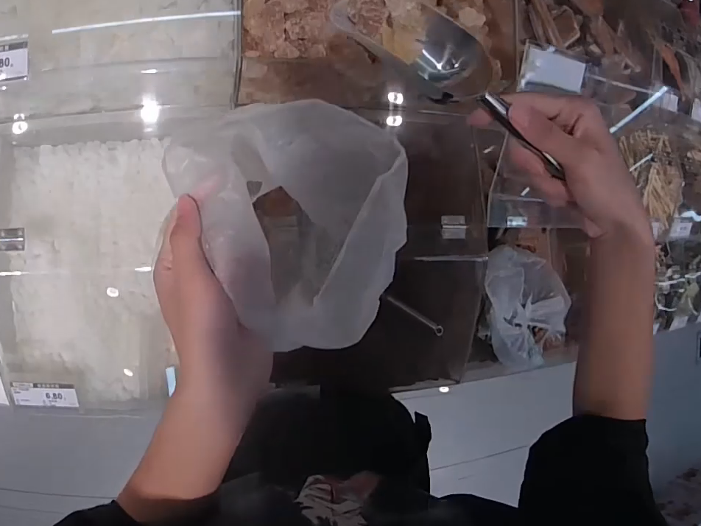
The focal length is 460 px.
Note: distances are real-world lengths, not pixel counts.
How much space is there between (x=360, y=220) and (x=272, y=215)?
17.9 centimetres

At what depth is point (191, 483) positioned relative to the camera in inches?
11.44

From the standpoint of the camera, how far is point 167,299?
0.885 feet

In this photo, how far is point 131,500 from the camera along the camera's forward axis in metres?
0.298

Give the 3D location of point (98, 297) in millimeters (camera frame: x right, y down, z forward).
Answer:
(-349, 49, 565)

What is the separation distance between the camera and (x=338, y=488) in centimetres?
36.1

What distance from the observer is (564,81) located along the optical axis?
526 mm

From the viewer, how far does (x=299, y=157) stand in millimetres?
377

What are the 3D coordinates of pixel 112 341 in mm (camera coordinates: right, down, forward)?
(-331, 114, 572)

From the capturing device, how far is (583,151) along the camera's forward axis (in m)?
0.269

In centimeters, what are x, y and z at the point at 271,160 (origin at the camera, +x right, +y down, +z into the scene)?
(-7.1, -9.3, 40.4)

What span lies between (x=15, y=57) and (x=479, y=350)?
33.45 inches

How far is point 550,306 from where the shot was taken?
764mm

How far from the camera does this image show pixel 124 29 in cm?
41.0
